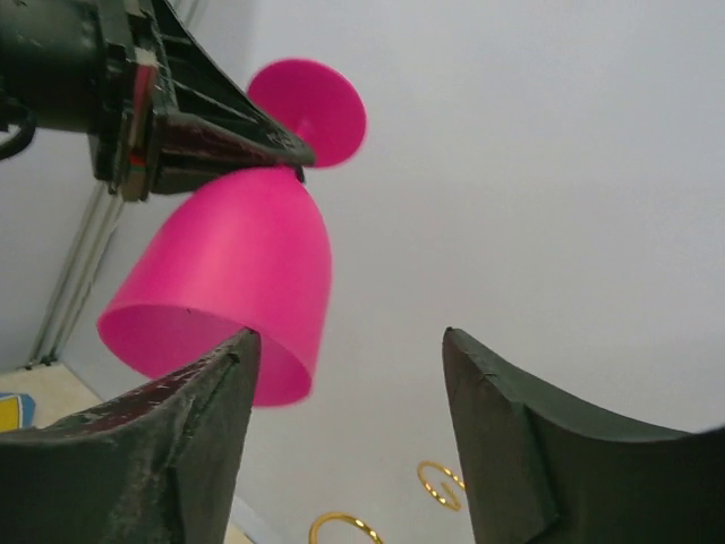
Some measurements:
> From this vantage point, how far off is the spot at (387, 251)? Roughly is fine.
22 in.
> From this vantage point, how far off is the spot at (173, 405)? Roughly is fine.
3 in.
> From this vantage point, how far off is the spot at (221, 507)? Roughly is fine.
4 in.
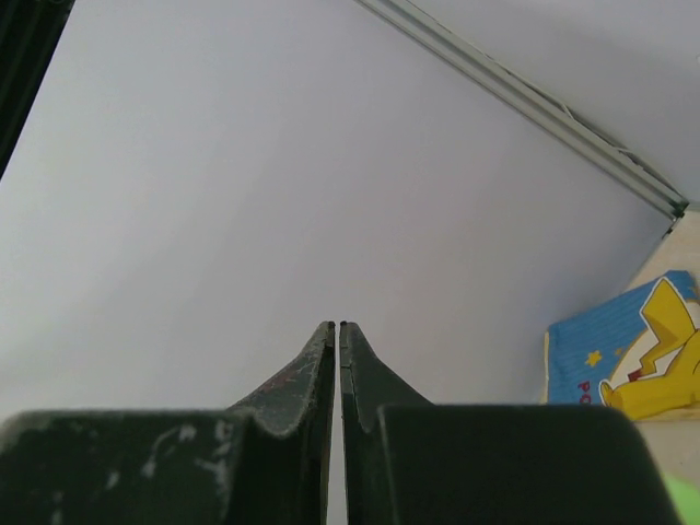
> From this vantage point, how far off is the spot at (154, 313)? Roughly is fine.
28 in.
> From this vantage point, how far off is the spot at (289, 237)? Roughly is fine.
27 in.
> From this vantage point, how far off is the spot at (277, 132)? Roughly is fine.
26 in.
